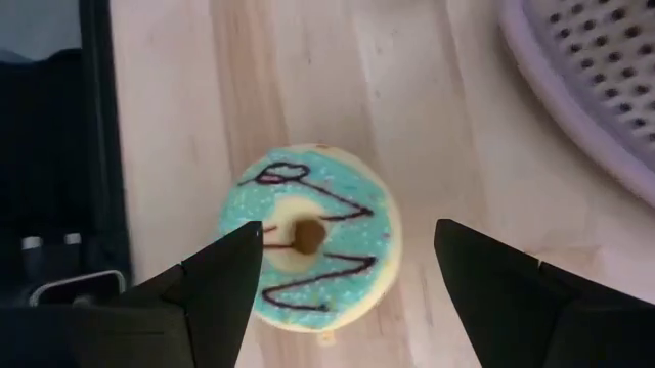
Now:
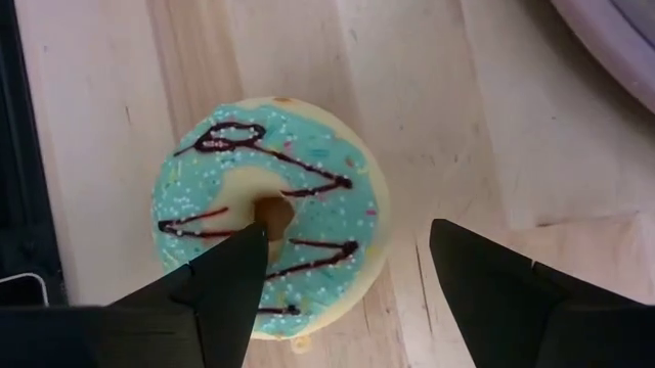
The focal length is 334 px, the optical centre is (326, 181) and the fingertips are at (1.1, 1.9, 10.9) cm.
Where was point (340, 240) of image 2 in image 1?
[362, 255]
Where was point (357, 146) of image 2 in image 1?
[379, 185]
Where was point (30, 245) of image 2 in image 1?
[112, 248]
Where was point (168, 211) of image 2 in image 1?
[232, 227]
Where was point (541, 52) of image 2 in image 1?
[524, 119]
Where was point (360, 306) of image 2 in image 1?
[375, 312]
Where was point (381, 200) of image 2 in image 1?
[394, 226]
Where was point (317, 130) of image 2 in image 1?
[349, 172]
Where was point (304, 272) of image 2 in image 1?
[334, 278]
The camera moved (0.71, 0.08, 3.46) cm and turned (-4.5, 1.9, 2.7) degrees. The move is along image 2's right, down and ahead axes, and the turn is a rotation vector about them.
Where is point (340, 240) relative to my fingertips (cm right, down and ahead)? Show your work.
Match in image 1: (362, 255)
Lens distortion: small
Without the rotation = (362, 255) rotated by (4.5, -1.9, -2.7) degrees = (353, 226)
Parallax in y = 226 − 240 = -14 px
Pixels from centre = 226 − 181 = 45 px
Depth = (focal length × move down − pixels from centre × move ahead) ÷ parallax = (334 × 0.08 − 45 × 3.46) ÷ (-14) = (26.72 − 155.7) ÷ (-14) = -128.98 ÷ (-14) = 9.2 cm
Right of the camera = (x − centre x) × depth ÷ focal length = (340 − 326) × 9.2 ÷ 334 = 0.4 cm
Down from the camera = (y − centre y) × depth ÷ focal length = (240 − 181) × 9.2 ÷ 334 = 1.6 cm
Offset = (right, down, depth) − fingertips = (0.4, 1.6, 9.2) − (1.1, 1.9, 10.9) = (-0.7, -0.3, -1.7) cm
Is that point where the fingertips would close? yes
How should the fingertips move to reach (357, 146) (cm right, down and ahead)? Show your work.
Match in image 1: (379, 185)
Lens distortion: small
Without the rotation = (379, 185) rotated by (4.5, -1.9, -2.7) degrees = (367, 157)
Parallax in y = 157 − 146 = 11 px
Pixels from centre = 157 − 181 = -24 px
Depth = (focal length × move down − pixels from centre × move ahead) ÷ parallax = (334 × 0.08 − (-24) × 3.46) ÷ 11 = (26.72 − (-83.04)) ÷ 11 = 109.76 ÷ 11 = 10.0 cm
Right of the camera = (x − centre x) × depth ÷ focal length = (357 − 326) × 10.0 ÷ 334 = 0.9 cm
Down from the camera = (y − centre y) × depth ÷ focal length = (146 − 181) × 10.0 ÷ 334 = -1.0 cm
Offset = (right, down, depth) − fingertips = (0.9, -1.0, 10.0) − (1.1, 1.9, 10.9) = (-0.2, -2.9, -0.9) cm
Is that point where the fingertips would close? no
